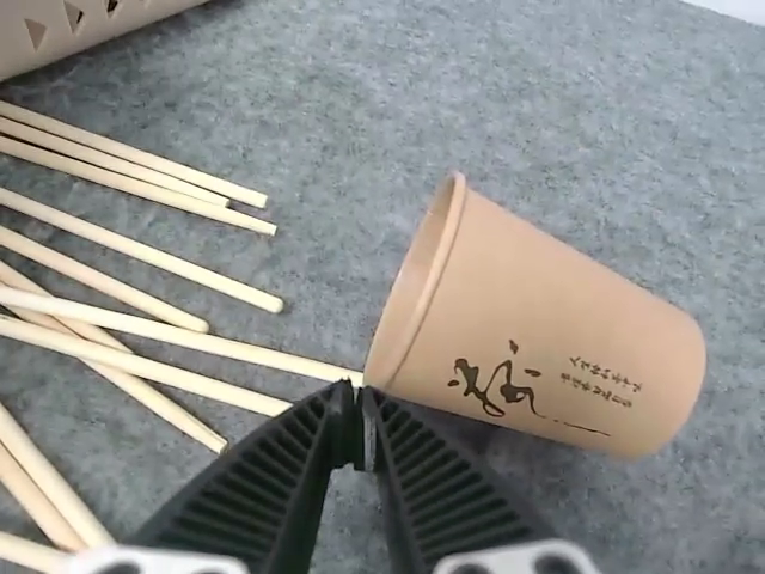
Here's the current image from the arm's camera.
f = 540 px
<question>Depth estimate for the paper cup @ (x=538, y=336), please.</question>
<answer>about 12.7 centimeters</answer>
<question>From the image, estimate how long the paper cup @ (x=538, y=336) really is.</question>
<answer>about 8.7 centimeters</answer>
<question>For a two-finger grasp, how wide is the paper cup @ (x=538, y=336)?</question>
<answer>about 4.8 centimeters</answer>
